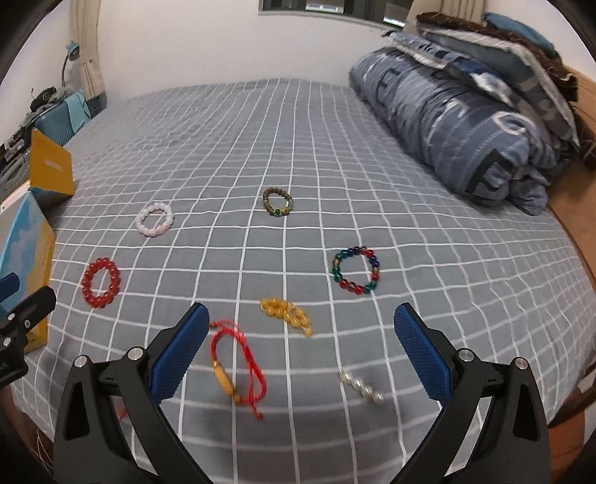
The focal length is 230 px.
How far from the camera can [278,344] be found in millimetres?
200

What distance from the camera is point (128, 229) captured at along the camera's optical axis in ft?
0.909

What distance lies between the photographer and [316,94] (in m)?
0.813

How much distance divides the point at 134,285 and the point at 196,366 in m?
0.129

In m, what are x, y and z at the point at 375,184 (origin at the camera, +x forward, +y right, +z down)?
(0.414, 0.135, -0.111)

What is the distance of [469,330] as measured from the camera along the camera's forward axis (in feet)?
0.671

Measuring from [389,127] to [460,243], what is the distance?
57.2 cm

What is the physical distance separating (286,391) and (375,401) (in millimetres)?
81

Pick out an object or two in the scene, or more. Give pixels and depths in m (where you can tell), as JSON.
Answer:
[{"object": "pearl strand", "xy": [360, 385]}, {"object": "wooden headboard", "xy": [574, 209]}, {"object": "multicolour bracelet", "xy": [356, 270]}, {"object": "yellow bead bracelet", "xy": [287, 315]}, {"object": "folded blue duvet", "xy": [458, 123], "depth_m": 0.343}, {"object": "brown bracelet", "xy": [278, 202]}]

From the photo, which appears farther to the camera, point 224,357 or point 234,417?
point 224,357

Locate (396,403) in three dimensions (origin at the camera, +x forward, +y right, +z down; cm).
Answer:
(16.2, 8.5, 14.9)

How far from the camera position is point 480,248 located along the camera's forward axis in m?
0.293

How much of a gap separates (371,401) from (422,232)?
24.4 centimetres

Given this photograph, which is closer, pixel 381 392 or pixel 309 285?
pixel 381 392

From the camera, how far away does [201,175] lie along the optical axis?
1.310 ft

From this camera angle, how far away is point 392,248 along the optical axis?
0.290m

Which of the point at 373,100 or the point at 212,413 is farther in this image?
the point at 373,100

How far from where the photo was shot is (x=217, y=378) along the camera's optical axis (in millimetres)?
167
